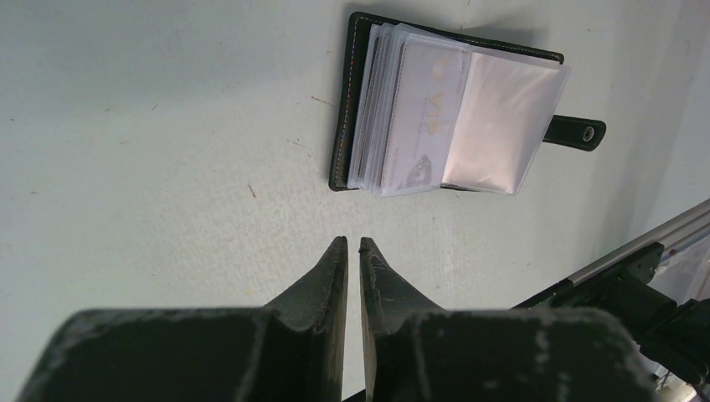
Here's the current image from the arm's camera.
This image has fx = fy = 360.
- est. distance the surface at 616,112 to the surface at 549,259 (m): 0.161
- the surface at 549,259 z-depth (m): 0.392
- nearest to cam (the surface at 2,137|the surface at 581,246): surface at 2,137
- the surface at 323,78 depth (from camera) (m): 0.205
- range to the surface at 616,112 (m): 0.334
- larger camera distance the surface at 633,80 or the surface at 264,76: surface at 633,80
